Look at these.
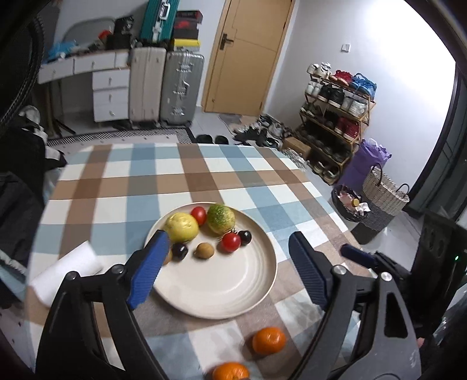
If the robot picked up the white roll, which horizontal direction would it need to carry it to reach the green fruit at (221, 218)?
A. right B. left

A.

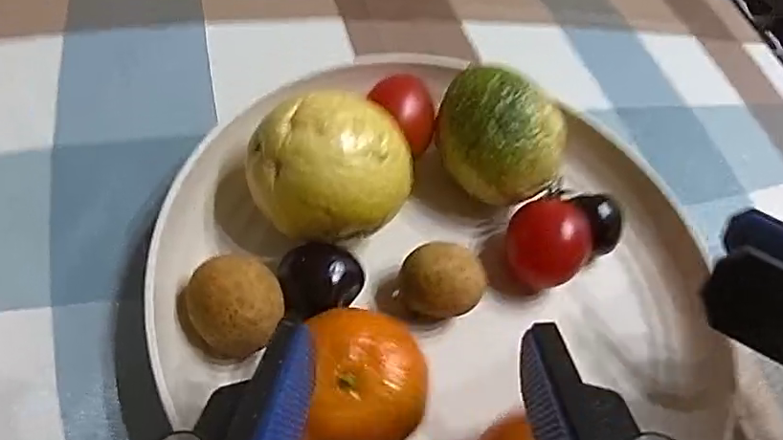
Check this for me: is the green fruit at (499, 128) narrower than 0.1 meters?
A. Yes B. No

A.

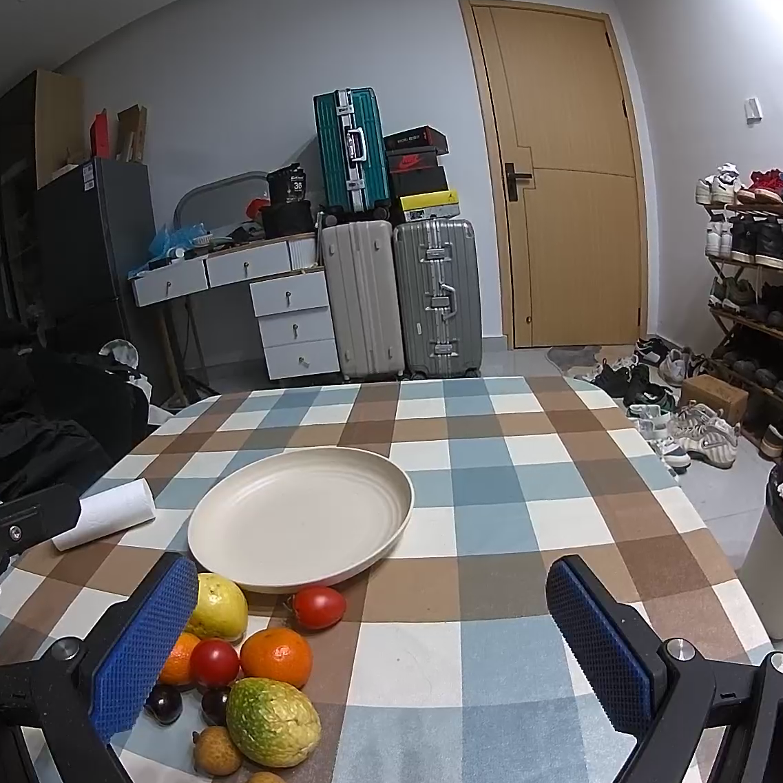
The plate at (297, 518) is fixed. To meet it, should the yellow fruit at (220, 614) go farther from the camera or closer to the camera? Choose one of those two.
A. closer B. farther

B.

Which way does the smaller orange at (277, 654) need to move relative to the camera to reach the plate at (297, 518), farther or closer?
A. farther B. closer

A.

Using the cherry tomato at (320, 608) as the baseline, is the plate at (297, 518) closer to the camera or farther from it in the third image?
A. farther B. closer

A.

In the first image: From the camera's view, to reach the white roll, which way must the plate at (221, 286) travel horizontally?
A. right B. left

B.

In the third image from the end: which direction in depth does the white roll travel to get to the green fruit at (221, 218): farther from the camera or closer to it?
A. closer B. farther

B.

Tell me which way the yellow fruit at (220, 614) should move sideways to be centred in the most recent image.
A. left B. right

B.

